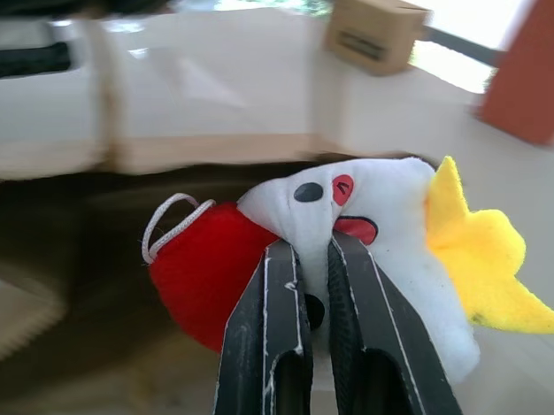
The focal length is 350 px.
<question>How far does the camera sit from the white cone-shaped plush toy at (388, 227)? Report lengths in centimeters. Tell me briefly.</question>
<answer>Looks like 10.6cm.</answer>
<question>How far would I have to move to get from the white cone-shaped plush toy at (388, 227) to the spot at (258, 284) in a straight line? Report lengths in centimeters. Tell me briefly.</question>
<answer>Estimated: 5.1cm.</answer>
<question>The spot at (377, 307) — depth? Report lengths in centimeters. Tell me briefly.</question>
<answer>Somewhere near 6.5cm.</answer>
